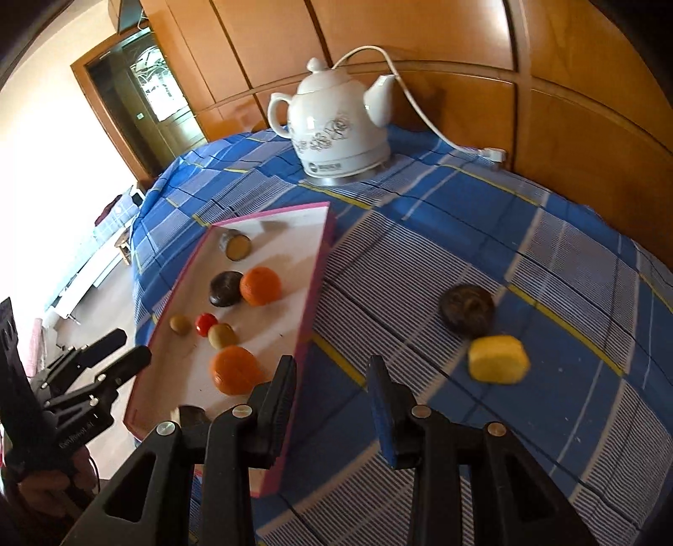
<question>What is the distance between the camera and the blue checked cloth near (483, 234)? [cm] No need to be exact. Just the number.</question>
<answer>24</answer>
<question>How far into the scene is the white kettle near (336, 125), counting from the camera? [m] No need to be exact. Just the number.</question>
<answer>0.29</answer>
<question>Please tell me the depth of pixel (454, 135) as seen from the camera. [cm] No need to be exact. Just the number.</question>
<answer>35</answer>
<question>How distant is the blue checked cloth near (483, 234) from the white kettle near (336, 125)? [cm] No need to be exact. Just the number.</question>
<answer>23</answer>
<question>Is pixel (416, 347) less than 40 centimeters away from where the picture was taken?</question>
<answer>yes</answer>
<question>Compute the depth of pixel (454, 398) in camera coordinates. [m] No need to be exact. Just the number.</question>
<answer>0.17</answer>
